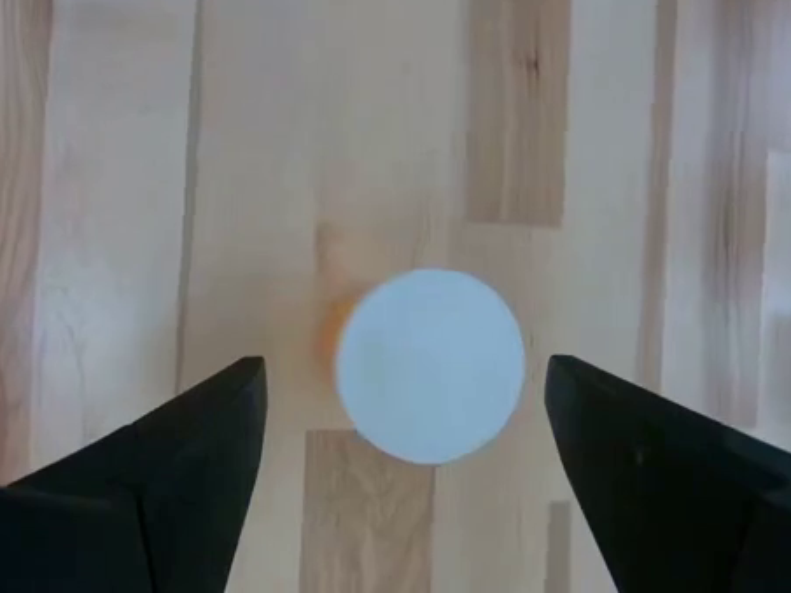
Query: How wide is the white cap from the gripper's point of view, in millimeters? Answer in JSON.
Result: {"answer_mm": 45}
Query: If I'm looking through this camera, how far away is the white cap, in millimeters? Answer in JSON.
Result: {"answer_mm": 130}
